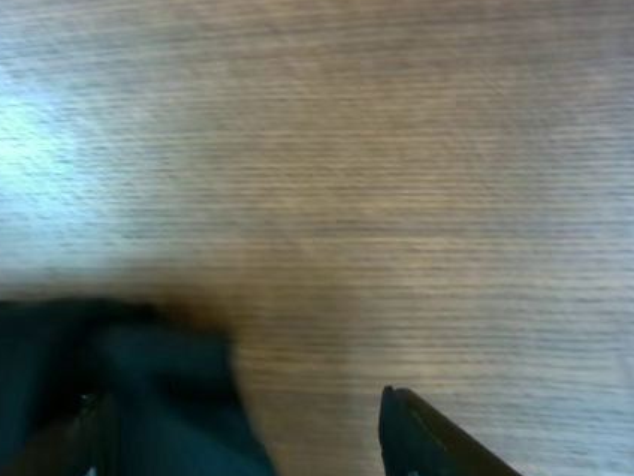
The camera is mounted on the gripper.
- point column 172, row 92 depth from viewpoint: 14.9 cm
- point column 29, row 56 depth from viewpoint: 14.9 cm
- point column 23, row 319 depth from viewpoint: 14.2 cm
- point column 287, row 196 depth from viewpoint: 15.3 cm
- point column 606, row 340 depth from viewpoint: 15.5 cm
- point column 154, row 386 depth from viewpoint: 14.9 cm
